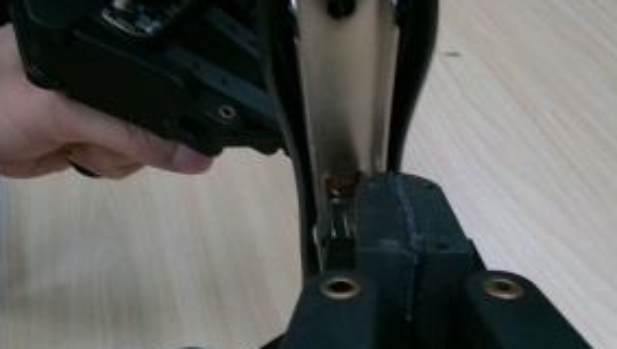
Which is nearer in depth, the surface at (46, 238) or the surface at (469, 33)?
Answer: the surface at (46, 238)
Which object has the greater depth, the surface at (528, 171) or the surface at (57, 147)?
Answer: the surface at (528, 171)
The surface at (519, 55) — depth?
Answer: 0.409 m
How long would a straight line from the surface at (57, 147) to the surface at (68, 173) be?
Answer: 0.194 m
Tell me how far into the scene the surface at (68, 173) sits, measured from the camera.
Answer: 0.375 m
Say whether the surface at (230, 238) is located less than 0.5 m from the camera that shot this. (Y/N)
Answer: Y
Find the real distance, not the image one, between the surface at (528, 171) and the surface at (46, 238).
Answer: 0.346 m
